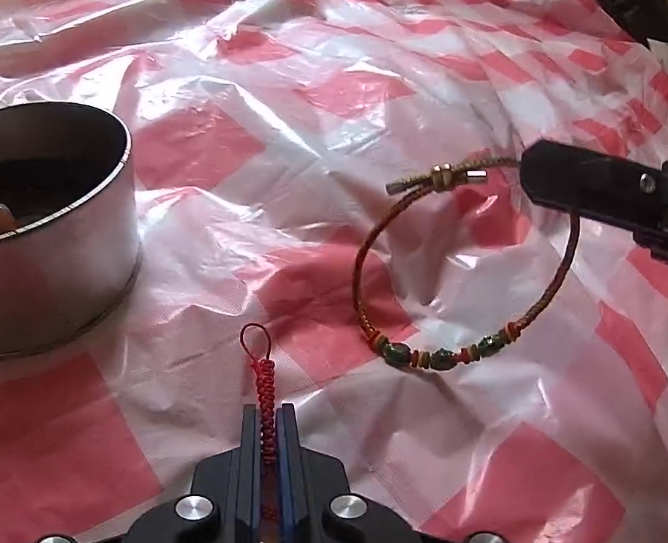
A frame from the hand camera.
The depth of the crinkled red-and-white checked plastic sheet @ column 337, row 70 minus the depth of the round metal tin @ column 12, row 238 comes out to 0.19 m.
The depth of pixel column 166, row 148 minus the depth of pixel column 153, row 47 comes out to -0.07 m.
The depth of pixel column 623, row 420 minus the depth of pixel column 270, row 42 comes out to -0.18 m.
